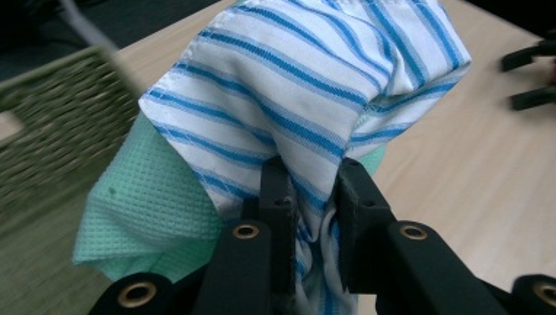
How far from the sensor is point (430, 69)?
0.315 ft

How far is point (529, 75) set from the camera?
17.47 inches

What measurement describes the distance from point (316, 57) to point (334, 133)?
2.2cm

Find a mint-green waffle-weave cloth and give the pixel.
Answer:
(146, 206)

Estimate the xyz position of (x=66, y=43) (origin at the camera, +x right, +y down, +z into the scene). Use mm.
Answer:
(-950, -513, 1427)

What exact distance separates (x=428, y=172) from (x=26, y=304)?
39.8 centimetres

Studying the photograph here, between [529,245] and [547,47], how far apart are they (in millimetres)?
262

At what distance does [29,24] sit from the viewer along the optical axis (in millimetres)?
1163

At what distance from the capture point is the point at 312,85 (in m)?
0.086

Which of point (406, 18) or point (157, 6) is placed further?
point (157, 6)

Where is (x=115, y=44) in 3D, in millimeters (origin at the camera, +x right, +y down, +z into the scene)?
(-733, -509, 1436)

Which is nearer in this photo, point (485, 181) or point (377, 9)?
point (377, 9)

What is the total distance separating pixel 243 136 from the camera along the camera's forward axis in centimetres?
10.2

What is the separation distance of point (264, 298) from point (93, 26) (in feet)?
5.874

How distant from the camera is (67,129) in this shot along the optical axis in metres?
0.290

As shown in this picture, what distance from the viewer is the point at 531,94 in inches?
14.85

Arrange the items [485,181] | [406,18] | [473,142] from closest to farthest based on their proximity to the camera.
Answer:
[406,18]
[485,181]
[473,142]

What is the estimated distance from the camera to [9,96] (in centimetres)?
24.2
